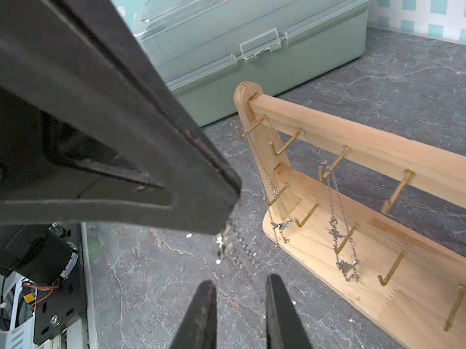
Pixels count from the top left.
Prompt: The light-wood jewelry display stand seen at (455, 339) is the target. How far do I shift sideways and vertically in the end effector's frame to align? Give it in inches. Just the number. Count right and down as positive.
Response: 7, 6

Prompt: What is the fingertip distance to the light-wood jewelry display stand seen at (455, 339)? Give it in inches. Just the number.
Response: 10

